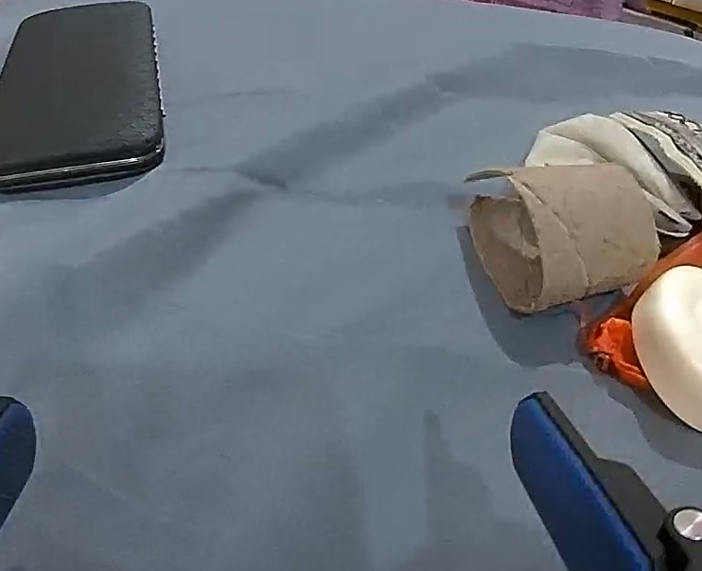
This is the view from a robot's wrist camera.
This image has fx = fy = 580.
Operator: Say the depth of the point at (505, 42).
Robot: 0.327 metres.
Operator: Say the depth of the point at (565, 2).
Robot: 1.077 metres.
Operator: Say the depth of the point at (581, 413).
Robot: 0.169 metres.
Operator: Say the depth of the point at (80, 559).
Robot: 0.118 metres.
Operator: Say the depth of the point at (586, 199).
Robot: 0.187 metres.
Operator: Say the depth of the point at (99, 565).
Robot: 0.118 metres.
